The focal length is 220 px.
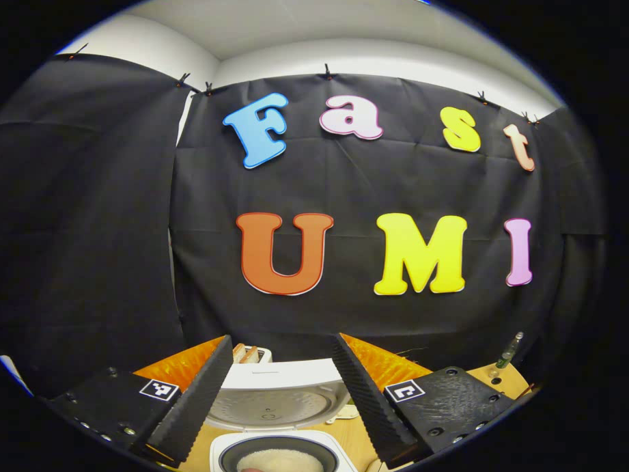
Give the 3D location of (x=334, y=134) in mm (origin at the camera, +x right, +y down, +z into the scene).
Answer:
(78, -388, 665)

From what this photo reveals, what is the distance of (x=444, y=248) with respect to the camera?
2.020 ft

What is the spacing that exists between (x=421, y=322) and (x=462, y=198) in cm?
48.4

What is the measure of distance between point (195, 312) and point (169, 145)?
0.702 m

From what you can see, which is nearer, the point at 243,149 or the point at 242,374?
the point at 242,374

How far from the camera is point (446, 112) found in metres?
0.591

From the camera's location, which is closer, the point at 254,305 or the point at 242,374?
the point at 242,374

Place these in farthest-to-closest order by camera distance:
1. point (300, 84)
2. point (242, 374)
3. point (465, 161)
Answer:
point (300, 84) → point (465, 161) → point (242, 374)

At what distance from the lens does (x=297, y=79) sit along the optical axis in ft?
2.201

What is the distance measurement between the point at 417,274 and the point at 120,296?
0.912 meters

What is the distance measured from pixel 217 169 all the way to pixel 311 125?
0.375 meters

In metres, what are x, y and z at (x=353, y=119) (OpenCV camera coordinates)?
(0.146, -0.457, 0.651)

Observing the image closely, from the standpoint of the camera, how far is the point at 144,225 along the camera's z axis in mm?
522

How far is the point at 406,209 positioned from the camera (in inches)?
25.14

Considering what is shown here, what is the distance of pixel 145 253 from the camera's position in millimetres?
520

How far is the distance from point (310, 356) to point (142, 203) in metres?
0.783

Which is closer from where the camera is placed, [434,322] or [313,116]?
[434,322]

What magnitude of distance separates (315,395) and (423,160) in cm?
75.4

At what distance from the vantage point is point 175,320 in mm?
588

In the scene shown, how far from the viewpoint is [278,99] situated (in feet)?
2.186

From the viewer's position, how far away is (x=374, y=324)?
24.47 inches

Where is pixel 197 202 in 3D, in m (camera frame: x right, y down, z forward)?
(-0.393, -0.133, 0.656)

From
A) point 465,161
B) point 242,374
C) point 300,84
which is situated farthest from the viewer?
point 300,84
